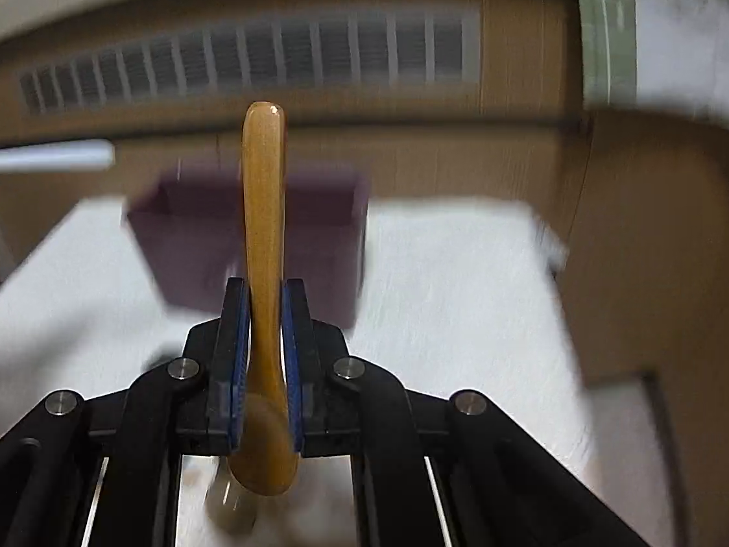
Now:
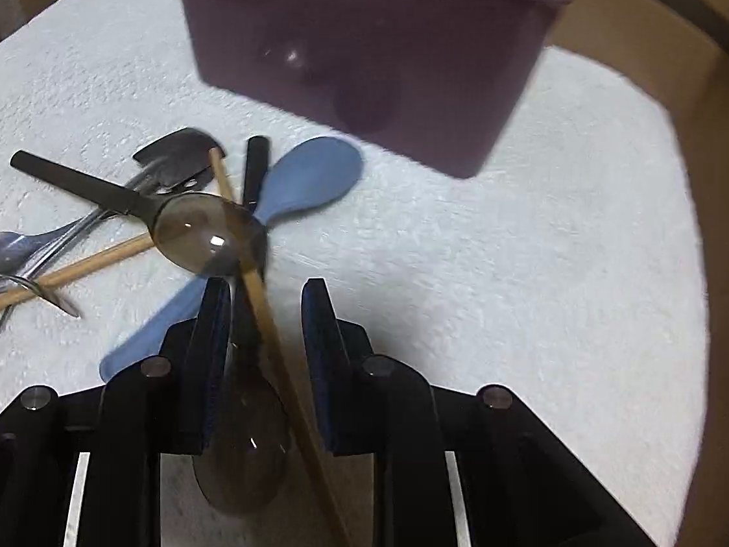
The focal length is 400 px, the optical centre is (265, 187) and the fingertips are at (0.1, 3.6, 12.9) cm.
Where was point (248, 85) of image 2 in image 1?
[200, 303]
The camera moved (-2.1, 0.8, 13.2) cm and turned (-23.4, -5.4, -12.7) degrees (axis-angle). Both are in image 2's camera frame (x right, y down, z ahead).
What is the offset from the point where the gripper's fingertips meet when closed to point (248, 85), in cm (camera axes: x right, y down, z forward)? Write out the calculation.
Same point in image 1: (200, 303)
Lens distortion: too large to triangulate
Depth ≈ 21.7 cm
Right of the camera = (x − centre x) × depth ÷ focal length = (248 − 265) × 21.7 ÷ 400 = -0.9 cm
Down from the camera = (y − centre y) × depth ÷ focal length = (85 − 187) × 21.7 ÷ 400 = -5.5 cm
Offset = (right, down, depth) − fingertips = (-0.9, -5.5, 21.7) − (0.1, 3.6, 12.9) = (-1.0, -9.1, 8.8) cm
Between the fingers? no
